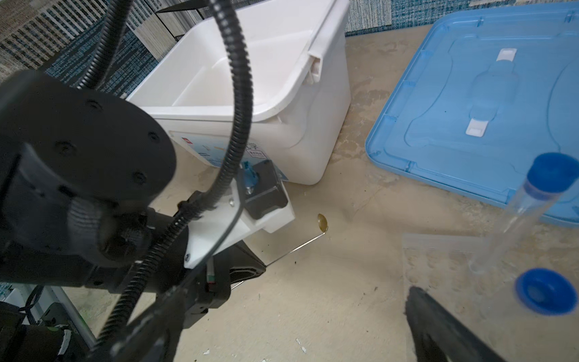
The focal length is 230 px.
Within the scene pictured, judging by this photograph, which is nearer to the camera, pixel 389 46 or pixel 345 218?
pixel 345 218

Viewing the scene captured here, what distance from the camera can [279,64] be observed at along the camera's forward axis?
1.415 feet

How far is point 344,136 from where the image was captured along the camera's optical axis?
1.239ft

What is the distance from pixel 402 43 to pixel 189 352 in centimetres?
59.6

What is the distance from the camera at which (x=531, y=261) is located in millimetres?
212

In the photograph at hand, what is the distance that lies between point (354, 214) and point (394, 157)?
0.097 metres

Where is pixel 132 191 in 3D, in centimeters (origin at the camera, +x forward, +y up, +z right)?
(10.9, -0.5, -7.3)

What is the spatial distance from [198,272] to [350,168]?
246 mm

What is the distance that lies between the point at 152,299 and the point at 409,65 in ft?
1.805

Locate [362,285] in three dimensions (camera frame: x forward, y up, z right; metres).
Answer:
(0.261, -0.111, 0.084)

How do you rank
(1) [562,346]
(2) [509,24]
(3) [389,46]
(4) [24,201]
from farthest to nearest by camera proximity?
1. (3) [389,46]
2. (2) [509,24]
3. (1) [562,346]
4. (4) [24,201]

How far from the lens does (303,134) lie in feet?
0.860

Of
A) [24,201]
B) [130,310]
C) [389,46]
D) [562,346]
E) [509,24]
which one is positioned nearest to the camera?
[24,201]

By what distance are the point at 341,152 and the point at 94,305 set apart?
49.9cm

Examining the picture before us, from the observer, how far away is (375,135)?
346 mm

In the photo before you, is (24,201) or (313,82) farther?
(313,82)

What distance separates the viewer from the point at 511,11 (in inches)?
13.82

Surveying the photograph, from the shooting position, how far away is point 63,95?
102mm

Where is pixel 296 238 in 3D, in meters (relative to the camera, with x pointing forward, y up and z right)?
(0.323, -0.075, 0.011)

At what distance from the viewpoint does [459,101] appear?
31.8 cm

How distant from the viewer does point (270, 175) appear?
173 millimetres

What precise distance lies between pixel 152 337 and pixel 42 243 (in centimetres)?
7.3

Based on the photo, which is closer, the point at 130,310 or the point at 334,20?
the point at 130,310
